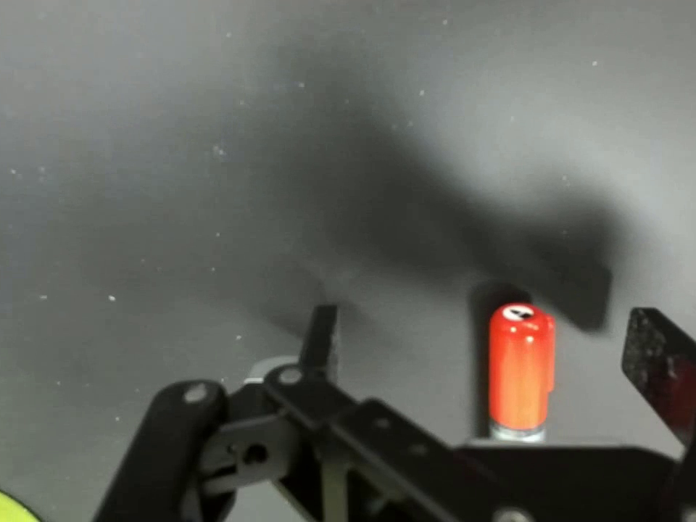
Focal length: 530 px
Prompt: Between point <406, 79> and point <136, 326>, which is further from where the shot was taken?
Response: point <136, 326>

